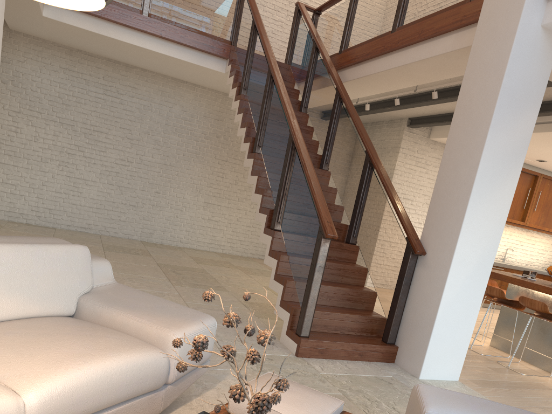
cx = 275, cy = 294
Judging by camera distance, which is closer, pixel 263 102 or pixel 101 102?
pixel 263 102

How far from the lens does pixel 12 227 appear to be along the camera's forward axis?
716cm

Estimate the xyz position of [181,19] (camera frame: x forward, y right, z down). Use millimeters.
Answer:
(6564, -1321, -3840)

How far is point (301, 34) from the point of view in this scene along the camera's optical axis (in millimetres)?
6918

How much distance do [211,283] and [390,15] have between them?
380 centimetres

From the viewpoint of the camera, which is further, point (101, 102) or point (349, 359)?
point (101, 102)

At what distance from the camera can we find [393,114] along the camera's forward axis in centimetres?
814

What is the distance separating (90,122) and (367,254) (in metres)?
5.53

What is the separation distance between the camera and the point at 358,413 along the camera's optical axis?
9.94 ft

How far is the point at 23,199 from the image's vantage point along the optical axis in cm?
767

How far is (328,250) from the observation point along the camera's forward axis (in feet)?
12.4

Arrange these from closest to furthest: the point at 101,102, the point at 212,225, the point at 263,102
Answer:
the point at 263,102 → the point at 101,102 → the point at 212,225

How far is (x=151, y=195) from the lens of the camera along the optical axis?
330 inches

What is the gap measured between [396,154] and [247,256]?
11.1ft

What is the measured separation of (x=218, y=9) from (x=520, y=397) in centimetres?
633

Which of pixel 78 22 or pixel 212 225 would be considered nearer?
pixel 78 22

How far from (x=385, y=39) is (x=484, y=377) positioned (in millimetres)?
3806

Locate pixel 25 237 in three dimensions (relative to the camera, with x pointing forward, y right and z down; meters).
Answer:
(2.57, -1.37, -0.31)

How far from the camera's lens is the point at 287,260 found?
4456 millimetres

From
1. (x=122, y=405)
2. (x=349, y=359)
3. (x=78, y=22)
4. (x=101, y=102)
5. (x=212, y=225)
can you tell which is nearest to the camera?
(x=122, y=405)

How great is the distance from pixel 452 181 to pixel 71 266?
299 cm

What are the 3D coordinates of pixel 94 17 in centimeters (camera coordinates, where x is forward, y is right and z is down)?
(620, -239, -365)

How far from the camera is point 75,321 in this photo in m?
2.44
